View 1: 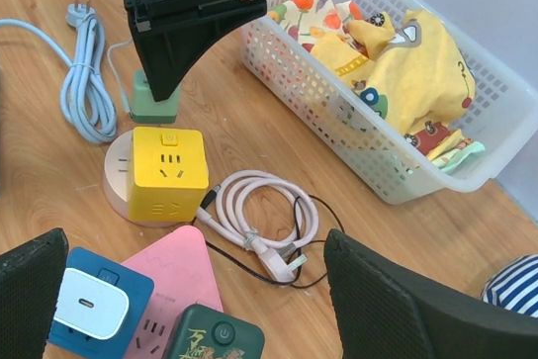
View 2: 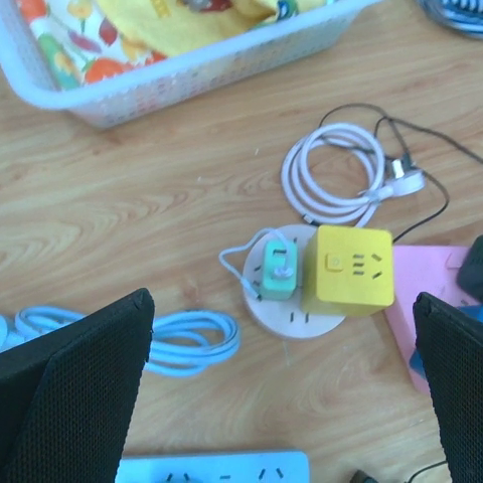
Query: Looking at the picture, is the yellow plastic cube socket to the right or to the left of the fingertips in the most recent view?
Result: right
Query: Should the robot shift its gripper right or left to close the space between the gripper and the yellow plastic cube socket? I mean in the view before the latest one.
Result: left
